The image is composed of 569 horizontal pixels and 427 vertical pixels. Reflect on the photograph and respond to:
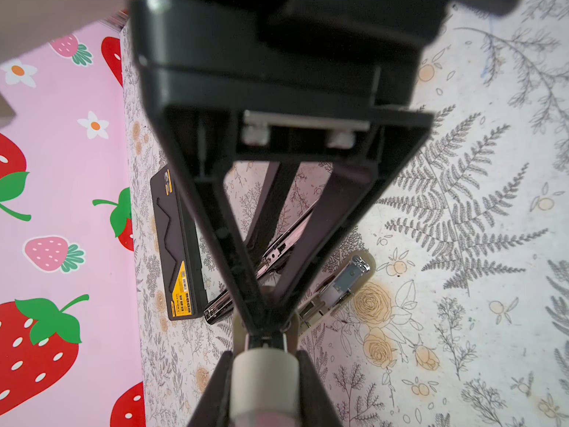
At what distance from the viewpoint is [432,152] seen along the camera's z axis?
216mm

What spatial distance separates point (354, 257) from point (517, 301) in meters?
0.113

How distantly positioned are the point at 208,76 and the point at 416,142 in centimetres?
5.1

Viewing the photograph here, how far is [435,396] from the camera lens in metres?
0.211

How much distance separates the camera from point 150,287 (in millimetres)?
501

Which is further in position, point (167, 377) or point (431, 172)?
point (167, 377)

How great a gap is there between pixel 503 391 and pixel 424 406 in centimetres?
5.8

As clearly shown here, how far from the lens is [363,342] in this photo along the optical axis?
0.808ft

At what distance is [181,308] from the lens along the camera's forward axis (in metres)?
0.385

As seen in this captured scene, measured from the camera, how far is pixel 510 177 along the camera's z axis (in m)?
0.190

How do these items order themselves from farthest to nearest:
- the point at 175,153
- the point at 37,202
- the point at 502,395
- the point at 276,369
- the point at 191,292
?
the point at 37,202 → the point at 191,292 → the point at 502,395 → the point at 276,369 → the point at 175,153

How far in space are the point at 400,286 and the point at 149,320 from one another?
0.506 metres

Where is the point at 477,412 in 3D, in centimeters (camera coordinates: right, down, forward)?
(14.6, 14.2, 19.6)

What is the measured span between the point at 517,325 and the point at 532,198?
0.273ft

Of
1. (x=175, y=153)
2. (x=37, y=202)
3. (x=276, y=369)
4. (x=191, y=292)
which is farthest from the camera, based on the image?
(x=37, y=202)

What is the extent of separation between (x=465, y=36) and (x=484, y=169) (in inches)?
3.85

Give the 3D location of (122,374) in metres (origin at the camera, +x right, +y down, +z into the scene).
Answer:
(-0.367, 0.339, 0.522)

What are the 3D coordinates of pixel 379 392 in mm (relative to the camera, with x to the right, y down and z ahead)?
(89, 159, 237)

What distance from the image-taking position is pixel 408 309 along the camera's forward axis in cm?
22.4

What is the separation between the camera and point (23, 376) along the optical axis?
0.402 meters

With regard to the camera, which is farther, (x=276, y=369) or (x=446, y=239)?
(x=446, y=239)

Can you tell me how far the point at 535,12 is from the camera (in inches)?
7.30

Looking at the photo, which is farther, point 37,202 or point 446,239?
point 37,202
